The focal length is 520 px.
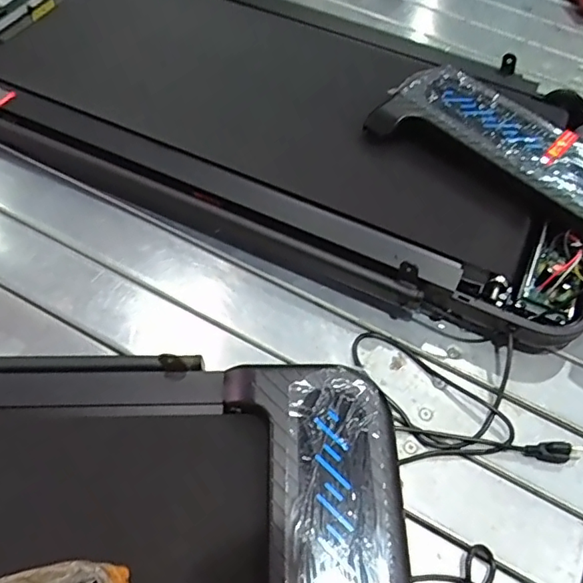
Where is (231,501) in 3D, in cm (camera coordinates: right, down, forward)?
(-6.4, 22.6, 56.0)

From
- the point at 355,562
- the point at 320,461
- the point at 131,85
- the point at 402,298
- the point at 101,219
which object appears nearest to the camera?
the point at 355,562

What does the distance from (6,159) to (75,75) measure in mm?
244

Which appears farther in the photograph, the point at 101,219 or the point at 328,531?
the point at 101,219

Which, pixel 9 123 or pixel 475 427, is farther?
pixel 9 123

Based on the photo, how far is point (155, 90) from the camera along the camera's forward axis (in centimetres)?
102.9

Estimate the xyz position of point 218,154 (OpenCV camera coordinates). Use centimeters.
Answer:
(-12.8, -24.1, 93.6)

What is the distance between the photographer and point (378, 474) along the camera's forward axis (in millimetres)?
523

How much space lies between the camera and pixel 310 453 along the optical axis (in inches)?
21.10

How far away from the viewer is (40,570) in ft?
1.443

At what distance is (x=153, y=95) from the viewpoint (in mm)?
1027

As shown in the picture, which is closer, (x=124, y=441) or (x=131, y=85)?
(x=124, y=441)

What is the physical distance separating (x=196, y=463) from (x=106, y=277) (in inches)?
13.55

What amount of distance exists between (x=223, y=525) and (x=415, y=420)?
0.277 m

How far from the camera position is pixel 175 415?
0.594 meters

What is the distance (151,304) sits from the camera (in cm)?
76.5

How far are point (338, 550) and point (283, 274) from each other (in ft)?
1.382

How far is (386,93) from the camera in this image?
0.851 meters

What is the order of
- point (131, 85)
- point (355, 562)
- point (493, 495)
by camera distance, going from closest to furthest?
point (355, 562), point (493, 495), point (131, 85)

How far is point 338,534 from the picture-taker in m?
0.493

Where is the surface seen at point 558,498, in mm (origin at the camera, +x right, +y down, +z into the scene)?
(332, 257, 627)

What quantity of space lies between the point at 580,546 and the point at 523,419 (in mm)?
162

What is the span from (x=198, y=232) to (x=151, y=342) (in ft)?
0.652
